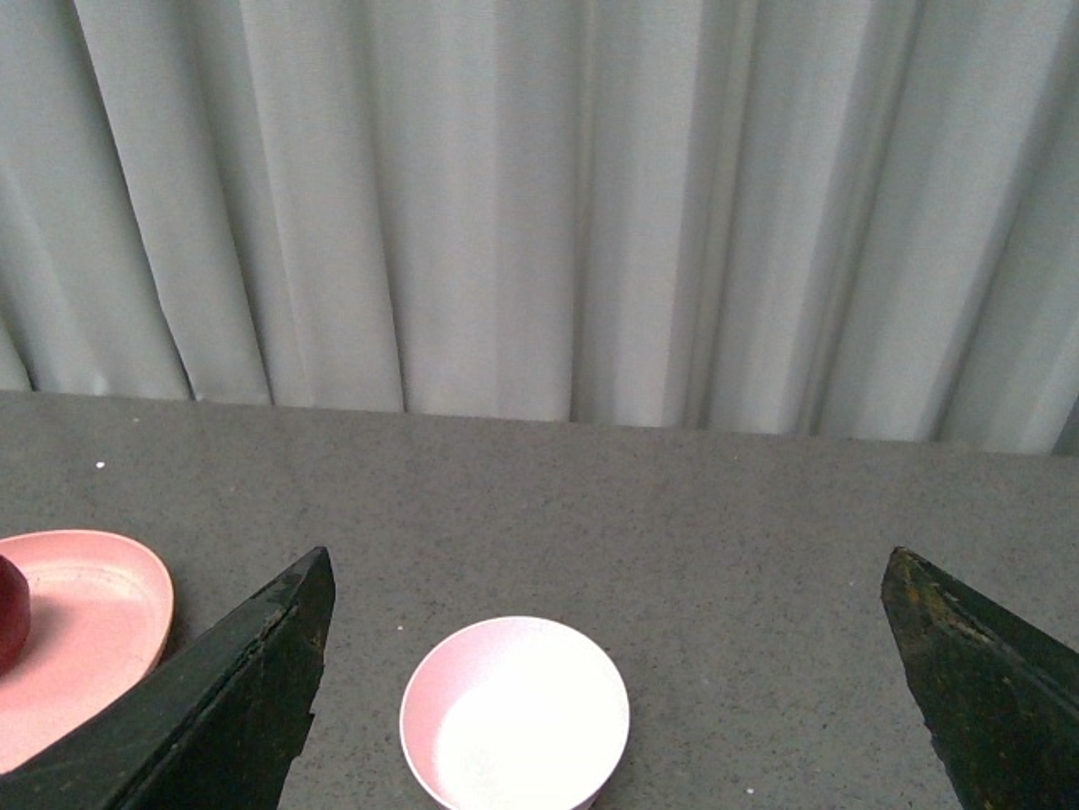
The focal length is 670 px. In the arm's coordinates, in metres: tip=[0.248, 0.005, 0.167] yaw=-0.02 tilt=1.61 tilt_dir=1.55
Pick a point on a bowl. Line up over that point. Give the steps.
Bowl: at (515, 712)
Where the gripper would land: below the image
Offset right in the image ≈ -0.028 m
Offset up in the image ≈ 0.198 m
Image right, in the arm's axes = (cos(yaw), sin(yaw)) = (cos(-0.02), sin(-0.02)) = (1.000, -0.020)
Image up, in the arm's axes = (-sin(yaw), cos(yaw)) = (0.020, 1.000)
Move = offset right * image right + offset up * image up = -0.028 * (1.000, -0.020) + 0.198 * (0.020, 1.000) = (-0.024, 0.199) m
Target = tip + move = (0.248, 0.005) + (-0.024, 0.199) = (0.224, 0.204) m
Length of the move = sqrt((-0.024)^2 + 0.199^2) = 0.200 m
Lined up before the move (within 0.02 m)? 0.200 >= 0.02, so no
